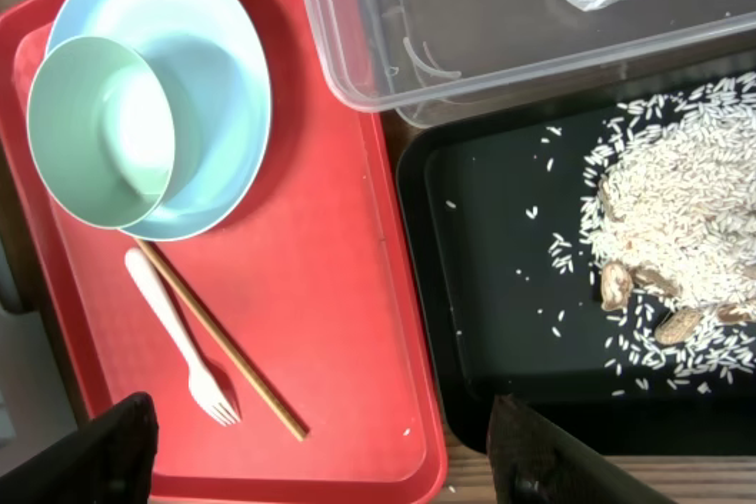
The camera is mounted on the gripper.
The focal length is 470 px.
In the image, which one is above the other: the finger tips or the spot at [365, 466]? The finger tips
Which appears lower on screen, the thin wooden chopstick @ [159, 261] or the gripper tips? The gripper tips
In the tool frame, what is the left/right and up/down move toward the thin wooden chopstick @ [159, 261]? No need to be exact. 12 centimeters left, 8 centimeters down
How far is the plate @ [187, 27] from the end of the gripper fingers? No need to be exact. About 29 centimeters
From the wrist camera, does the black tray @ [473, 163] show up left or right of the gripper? Right
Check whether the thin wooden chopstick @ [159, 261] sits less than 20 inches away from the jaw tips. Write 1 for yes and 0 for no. 1
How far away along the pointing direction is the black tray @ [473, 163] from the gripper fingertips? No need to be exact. About 19 centimeters
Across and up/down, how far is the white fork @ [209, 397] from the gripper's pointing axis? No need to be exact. 9 centimeters left, 18 centimeters down
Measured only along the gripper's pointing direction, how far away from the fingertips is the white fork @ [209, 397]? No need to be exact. About 20 centimeters
